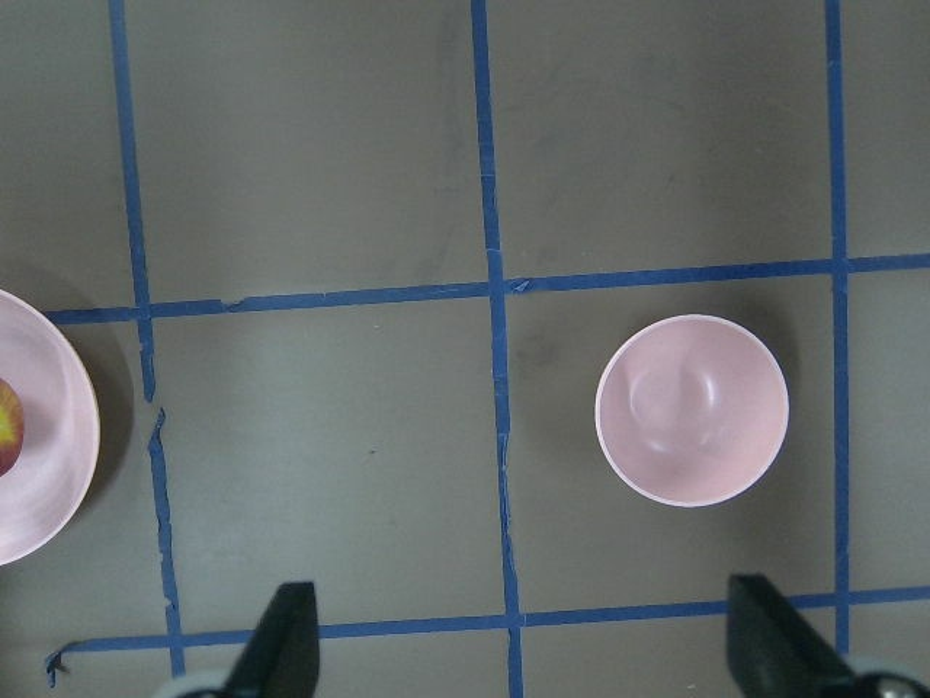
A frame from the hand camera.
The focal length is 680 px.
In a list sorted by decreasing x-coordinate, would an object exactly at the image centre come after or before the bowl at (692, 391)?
after
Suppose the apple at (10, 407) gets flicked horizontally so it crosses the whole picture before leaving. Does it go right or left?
right
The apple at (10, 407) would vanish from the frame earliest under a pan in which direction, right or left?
right
